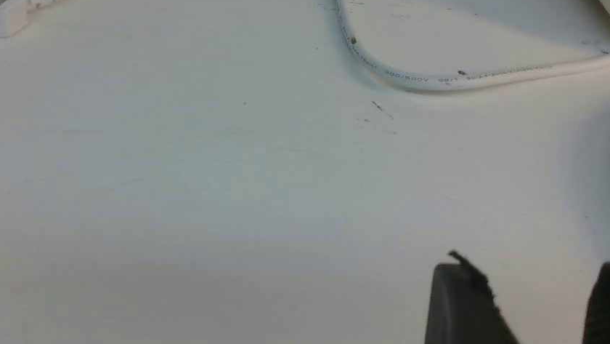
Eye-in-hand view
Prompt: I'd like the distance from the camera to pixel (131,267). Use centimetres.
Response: Somewhere near 21.2 centimetres.

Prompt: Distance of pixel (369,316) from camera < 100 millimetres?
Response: No

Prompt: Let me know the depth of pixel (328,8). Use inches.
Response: I'd say 13.4 inches.

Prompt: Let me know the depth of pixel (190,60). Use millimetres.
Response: It's roughly 284 millimetres from the lens.

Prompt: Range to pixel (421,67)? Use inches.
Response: Estimated at 12.7 inches.

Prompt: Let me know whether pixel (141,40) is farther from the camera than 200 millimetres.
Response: Yes

